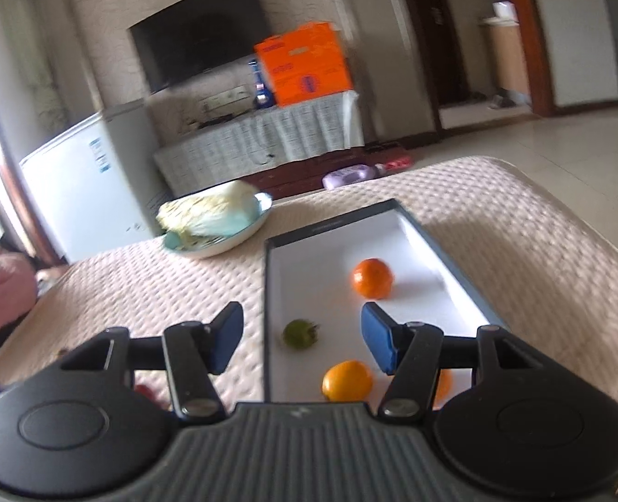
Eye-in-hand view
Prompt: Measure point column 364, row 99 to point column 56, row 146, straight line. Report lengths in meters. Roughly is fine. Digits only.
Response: 2.0

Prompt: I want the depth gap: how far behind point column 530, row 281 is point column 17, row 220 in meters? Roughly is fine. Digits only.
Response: 1.6

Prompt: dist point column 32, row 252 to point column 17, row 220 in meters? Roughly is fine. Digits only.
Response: 0.3

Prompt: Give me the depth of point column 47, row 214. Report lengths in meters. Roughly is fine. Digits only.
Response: 1.9

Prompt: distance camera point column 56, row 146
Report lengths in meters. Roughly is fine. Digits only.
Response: 1.6

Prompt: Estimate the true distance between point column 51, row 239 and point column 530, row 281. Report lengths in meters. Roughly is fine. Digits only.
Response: 2.8

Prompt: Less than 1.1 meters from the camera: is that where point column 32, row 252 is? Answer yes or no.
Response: no

